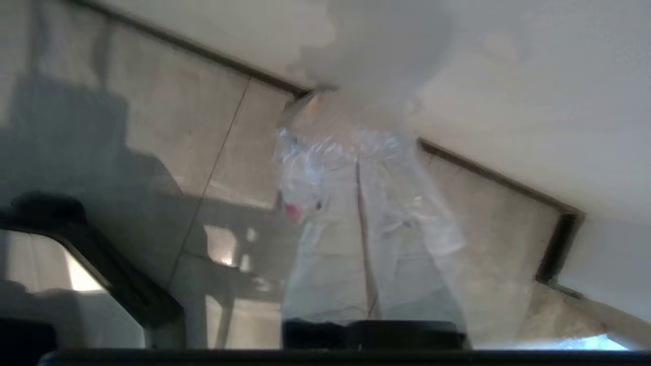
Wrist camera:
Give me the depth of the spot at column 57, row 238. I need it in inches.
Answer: 14.6 in
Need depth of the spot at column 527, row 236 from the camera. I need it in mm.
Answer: 800 mm
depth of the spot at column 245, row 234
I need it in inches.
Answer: 26.2 in
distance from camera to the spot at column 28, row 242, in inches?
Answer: 14.3 in
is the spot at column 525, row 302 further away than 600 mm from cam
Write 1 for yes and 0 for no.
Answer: 1
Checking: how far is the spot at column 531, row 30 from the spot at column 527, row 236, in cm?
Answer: 69.2 cm
